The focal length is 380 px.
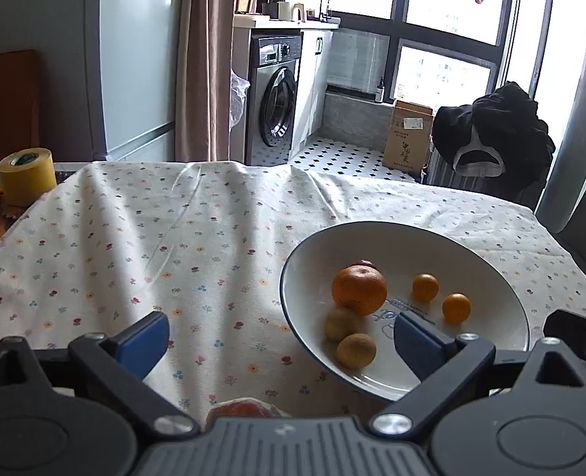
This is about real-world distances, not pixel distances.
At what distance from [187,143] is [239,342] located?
1.09 m

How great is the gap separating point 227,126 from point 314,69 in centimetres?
129.0

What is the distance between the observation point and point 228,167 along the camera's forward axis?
517mm

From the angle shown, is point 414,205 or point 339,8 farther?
point 339,8

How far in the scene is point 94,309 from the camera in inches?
10.78

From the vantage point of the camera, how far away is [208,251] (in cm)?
35.7

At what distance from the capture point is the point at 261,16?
4.894ft

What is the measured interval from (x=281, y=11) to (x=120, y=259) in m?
1.88

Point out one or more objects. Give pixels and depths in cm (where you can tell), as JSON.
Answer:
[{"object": "large orange", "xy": [359, 289], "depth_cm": 28.1}, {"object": "reddish-orange fruit", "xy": [244, 409], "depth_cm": 20.9}, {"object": "dark red fruit", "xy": [363, 263]}, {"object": "white plate", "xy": [479, 263], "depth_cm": 32.9}, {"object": "flowered cloth", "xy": [127, 253], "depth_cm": 32.4}]

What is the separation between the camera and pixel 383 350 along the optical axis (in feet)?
0.89

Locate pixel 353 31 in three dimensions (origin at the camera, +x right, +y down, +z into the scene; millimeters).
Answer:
(475, -1585, 2538)

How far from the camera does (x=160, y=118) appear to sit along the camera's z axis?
109.5 centimetres

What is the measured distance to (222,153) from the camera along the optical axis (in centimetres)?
139.3

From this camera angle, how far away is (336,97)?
8.991ft

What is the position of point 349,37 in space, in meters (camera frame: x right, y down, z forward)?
(0.450, -1.545, 2.577)

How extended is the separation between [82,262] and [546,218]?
145.0 cm

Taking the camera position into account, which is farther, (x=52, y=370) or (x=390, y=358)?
(x=390, y=358)

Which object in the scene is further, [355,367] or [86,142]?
[86,142]
